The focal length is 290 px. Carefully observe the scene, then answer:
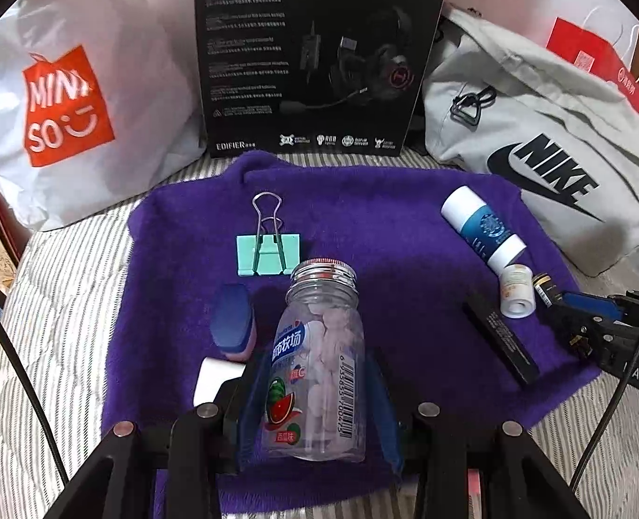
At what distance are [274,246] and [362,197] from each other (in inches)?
3.48

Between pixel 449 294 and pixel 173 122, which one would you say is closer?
pixel 449 294

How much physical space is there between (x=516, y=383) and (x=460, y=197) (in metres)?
0.151

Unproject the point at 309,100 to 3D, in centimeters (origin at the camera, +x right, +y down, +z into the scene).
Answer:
(-0.9, -14.9, 24.0)

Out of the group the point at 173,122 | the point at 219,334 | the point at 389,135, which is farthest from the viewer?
the point at 389,135

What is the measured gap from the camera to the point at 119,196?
0.707 ft

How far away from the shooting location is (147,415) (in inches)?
4.19

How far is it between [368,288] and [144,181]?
8.55 inches

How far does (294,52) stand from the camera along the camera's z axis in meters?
0.198

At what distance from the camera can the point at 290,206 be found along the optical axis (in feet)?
0.715

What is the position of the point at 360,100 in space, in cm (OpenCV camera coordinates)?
(3.9, -15.4, 24.6)

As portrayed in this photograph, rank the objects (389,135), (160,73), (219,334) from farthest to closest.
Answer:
(389,135)
(160,73)
(219,334)

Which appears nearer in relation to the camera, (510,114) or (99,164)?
(99,164)

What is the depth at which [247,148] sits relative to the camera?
10.72 inches

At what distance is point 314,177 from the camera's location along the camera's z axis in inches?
8.35

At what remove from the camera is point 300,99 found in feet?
0.778

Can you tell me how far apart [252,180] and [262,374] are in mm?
150

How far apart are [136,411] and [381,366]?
0.375 feet

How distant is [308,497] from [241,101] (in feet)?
0.979

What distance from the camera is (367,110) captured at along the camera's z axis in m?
0.256

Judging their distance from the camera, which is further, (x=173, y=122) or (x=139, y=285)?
(x=173, y=122)

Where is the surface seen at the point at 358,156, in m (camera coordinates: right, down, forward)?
(0.042, -0.112, 0.297)

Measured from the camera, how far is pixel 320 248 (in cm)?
20.6
